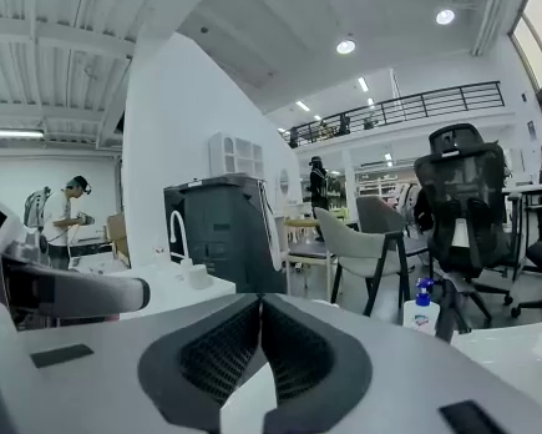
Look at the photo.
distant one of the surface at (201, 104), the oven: not in view
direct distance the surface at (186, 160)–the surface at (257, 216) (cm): 149
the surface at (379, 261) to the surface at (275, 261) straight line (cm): 83
